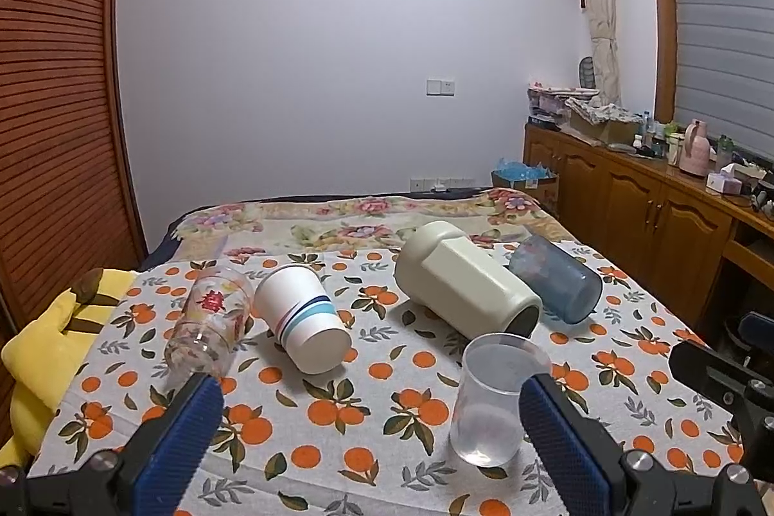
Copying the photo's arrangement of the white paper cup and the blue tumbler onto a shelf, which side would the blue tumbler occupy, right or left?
Right.
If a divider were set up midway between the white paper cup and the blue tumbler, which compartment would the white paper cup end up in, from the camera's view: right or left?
Left.
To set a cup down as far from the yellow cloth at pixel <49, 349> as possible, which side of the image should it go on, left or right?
Right.
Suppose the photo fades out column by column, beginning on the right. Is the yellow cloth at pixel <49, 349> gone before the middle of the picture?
No.
